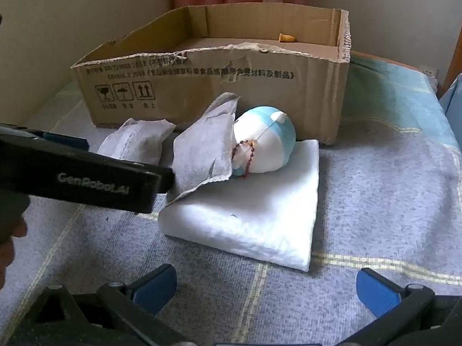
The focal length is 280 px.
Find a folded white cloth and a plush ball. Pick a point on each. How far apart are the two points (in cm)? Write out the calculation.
Folded white cloth: pixel (261, 217), depth ≈ 17.5 cm
Plush ball: pixel (265, 144), depth ≈ 17.8 cm
Offset in the image plane ≈ 4.7 cm
Depth offset = 17.8 - 17.5 = 0.3 cm
Total distance = sqrt(offset in the image plane^2 + depth offset^2) = sqrt(4.7^2 + 0.3^2) = 4.7 cm
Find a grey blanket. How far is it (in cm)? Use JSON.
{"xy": [382, 202], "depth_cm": 19.2}
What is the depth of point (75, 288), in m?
0.15
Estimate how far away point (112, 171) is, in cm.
11.9
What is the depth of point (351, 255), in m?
0.17
